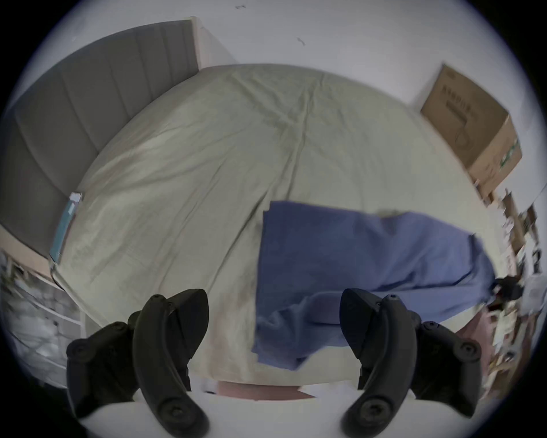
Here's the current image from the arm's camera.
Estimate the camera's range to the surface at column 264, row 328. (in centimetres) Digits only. 13.4
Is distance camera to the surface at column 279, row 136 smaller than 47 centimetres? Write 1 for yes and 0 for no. 1
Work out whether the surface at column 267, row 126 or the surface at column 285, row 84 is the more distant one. surface at column 285, row 84
